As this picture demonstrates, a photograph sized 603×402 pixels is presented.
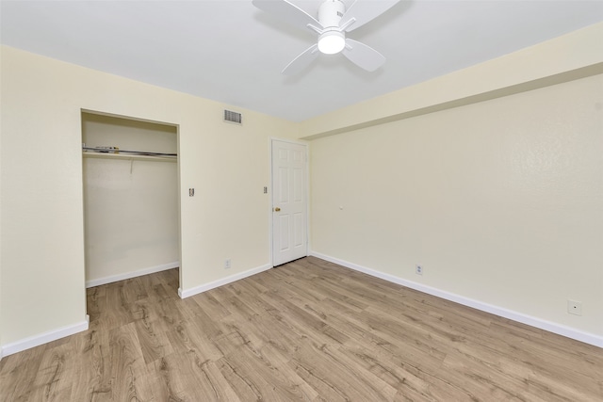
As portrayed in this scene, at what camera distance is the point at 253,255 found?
11.5ft

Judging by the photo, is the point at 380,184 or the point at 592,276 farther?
the point at 380,184

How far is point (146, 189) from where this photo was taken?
345 cm

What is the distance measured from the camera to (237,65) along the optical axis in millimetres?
2137

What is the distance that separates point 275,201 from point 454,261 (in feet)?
8.61

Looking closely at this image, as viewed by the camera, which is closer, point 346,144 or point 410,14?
point 410,14

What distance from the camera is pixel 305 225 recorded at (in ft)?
14.0

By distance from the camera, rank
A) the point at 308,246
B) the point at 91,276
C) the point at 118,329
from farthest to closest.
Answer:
the point at 308,246, the point at 91,276, the point at 118,329

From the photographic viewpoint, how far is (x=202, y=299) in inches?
108

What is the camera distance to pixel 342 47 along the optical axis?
57.7 inches

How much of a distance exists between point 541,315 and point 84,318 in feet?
14.6

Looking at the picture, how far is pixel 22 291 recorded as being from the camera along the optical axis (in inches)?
75.7

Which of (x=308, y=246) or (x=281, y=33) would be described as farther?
(x=308, y=246)

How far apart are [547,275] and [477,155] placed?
1312 mm

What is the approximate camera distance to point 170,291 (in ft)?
9.73

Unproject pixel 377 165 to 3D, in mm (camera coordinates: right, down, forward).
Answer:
(1123, -530, 3283)

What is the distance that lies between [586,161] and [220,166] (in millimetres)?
3788

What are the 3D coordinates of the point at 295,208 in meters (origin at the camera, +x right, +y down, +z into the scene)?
(-0.11, 0.14, 4.07)

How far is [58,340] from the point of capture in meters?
2.03

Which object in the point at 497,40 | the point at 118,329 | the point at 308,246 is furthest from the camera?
the point at 308,246

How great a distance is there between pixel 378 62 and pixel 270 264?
3133 mm

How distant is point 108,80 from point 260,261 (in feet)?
9.48

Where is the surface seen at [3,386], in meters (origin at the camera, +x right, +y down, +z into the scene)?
(-2.10, 1.30, 1.56)
